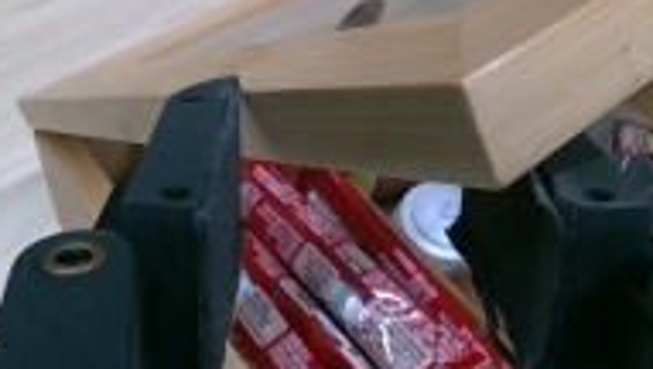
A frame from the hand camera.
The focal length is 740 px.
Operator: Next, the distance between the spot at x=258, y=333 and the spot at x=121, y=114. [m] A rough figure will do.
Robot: 0.08 m
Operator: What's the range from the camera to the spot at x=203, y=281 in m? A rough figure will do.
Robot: 0.08 m
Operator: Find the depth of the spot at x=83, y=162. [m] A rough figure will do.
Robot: 0.25 m
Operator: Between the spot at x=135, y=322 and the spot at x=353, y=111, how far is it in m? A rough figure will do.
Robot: 0.04 m
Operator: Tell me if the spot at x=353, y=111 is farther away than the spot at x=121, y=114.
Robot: No
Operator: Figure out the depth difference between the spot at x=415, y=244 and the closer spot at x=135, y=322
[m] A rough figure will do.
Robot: 0.23 m
